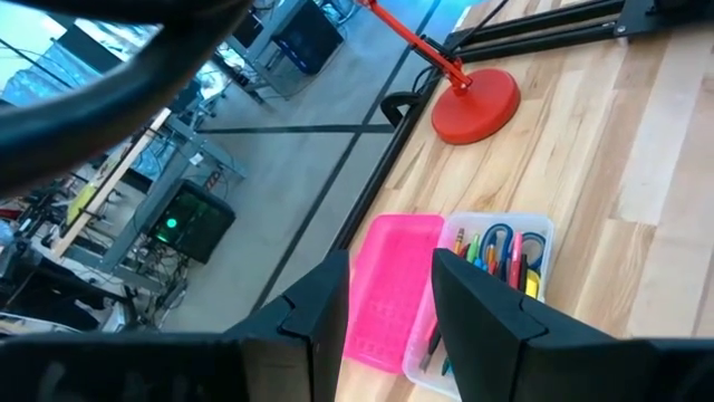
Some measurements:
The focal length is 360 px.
How much more must the gripper move forward for its fingers to be level with the pink lid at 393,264 (cm)? -> 38.5
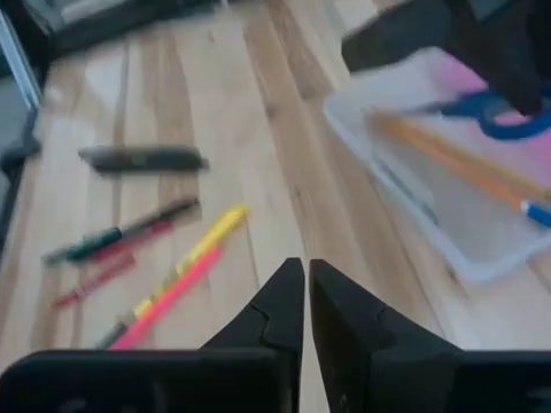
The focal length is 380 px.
How much more must the gripper move forward for its fingers to be level with the pink pencil (cm)? -> 19.6
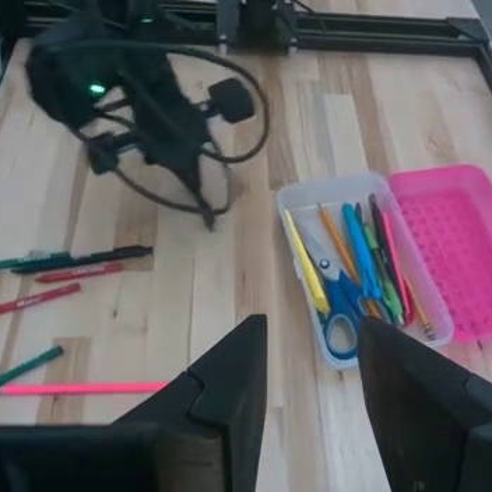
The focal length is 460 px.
How much more must the gripper move forward for its fingers to be level with the pink pencil at 78,389 (cm)? -> 24.7
